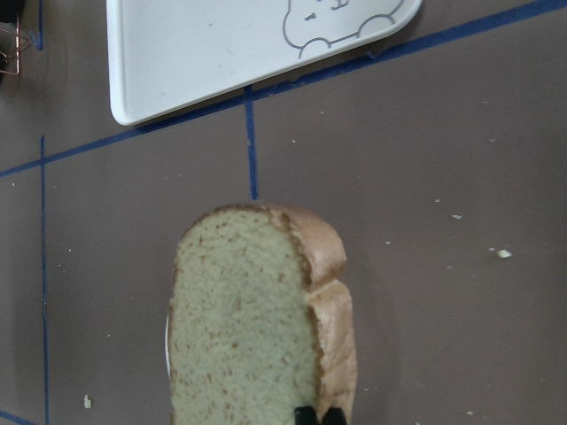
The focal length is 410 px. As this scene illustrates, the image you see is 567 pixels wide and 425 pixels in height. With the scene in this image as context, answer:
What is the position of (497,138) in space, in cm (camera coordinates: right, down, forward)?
(14.6, -5.0, 28.1)

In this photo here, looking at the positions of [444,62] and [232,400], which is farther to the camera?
[444,62]

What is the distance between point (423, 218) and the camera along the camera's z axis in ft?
1.010

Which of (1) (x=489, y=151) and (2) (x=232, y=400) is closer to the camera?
(2) (x=232, y=400)

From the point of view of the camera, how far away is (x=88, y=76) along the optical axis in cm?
55.8

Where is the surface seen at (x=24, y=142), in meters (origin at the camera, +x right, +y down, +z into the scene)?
(-0.417, -0.109, 0.655)

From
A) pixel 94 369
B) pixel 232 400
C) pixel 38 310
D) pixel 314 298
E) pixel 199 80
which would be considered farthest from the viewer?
pixel 38 310

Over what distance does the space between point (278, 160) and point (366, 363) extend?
191mm

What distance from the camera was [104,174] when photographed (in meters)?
0.532

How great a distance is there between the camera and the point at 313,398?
5.55 inches

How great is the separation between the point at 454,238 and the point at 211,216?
0.639 ft

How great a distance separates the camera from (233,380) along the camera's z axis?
165 millimetres

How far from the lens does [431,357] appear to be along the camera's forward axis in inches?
11.87

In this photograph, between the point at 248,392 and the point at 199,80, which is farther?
the point at 199,80

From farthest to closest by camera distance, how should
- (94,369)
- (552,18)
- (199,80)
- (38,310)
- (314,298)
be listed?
(38,310) > (94,369) > (199,80) > (552,18) > (314,298)

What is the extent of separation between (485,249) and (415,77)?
138mm

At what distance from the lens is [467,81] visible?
293 millimetres

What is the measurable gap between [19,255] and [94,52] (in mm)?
345

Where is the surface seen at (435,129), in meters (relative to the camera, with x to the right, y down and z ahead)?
(0.112, -0.061, 0.304)

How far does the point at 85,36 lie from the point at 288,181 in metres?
0.400

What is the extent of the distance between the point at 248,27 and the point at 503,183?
0.274 metres

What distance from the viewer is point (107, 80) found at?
532 millimetres

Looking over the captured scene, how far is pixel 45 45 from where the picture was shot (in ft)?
2.051
